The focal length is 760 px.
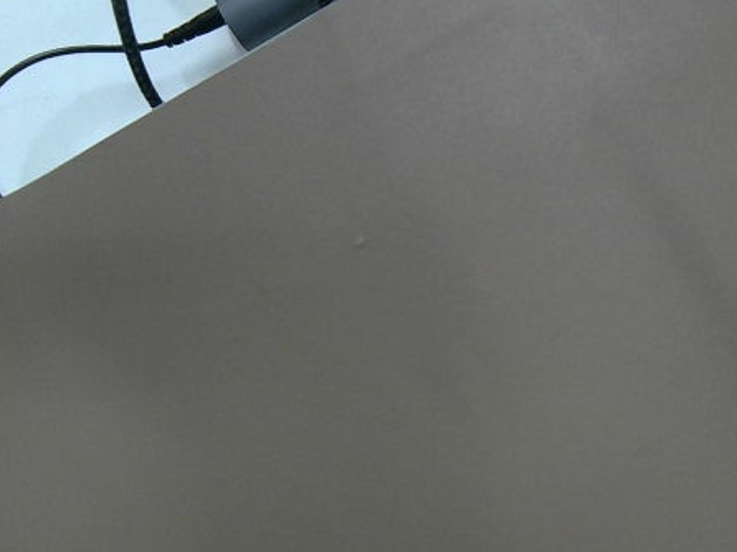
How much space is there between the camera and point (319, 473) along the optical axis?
0.255 metres

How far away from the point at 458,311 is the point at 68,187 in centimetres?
14.7

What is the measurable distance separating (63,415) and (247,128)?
121 millimetres

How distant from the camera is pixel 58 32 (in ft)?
1.325

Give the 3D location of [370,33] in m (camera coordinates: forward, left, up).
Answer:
(0.264, -0.001, 0.083)

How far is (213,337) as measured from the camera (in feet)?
0.877

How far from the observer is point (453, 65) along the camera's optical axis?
0.257 metres

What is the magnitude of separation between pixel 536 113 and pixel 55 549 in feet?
0.733

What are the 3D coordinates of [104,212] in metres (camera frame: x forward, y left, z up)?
(0.279, 0.094, 0.023)

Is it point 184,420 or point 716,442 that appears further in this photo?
point 184,420

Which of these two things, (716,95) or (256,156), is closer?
(716,95)

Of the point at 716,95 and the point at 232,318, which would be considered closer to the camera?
the point at 716,95

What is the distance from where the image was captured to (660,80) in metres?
0.244

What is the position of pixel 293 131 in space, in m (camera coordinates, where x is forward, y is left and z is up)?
(0.267, 0.026, 0.050)

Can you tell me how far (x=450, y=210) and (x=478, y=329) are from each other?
41 mm

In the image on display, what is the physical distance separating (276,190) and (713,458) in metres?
0.167

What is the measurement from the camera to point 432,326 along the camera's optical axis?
253mm

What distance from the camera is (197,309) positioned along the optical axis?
10.61 inches

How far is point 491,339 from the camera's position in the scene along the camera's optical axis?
0.248 meters

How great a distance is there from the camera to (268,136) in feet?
0.882

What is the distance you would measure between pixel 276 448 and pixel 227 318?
0.048 m
